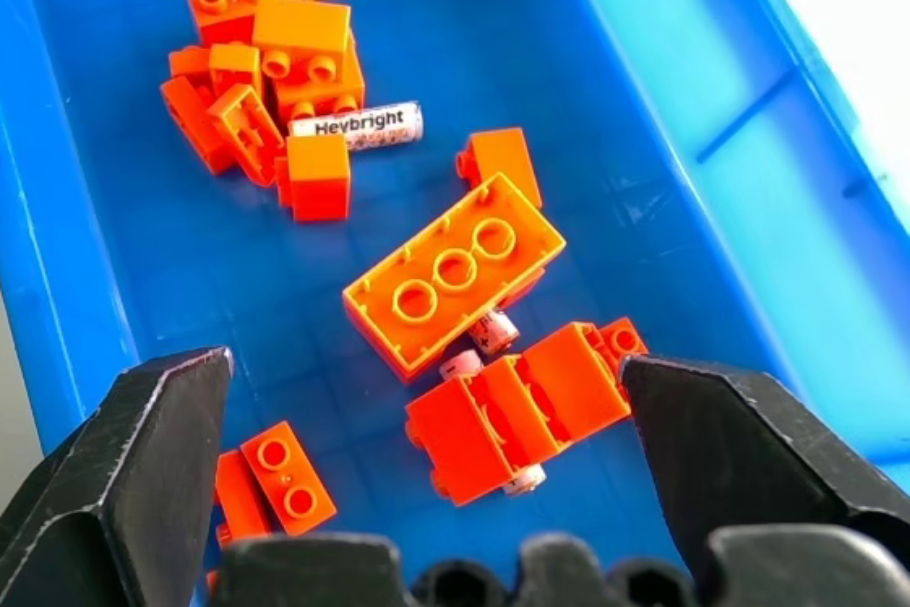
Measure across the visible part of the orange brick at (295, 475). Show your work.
Real size ≈ 1.5 cm
Opposite edges: (265, 493), (312, 466)
Apparent size = √((312 − 265)² + (493 − 466)²) = 54 px
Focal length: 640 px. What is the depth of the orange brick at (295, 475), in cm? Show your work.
Distance from the camera = focal length × real size / apparent size = 640 × 1.5 / 54 = 17.8 cm
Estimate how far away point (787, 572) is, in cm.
5.2
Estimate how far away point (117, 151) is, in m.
0.22
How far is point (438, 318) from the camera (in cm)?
18.5
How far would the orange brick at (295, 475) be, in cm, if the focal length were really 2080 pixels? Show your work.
Distance from the camera = focal length × real size / apparent size = 2080 × 1.5 / 54 = 57.8 cm
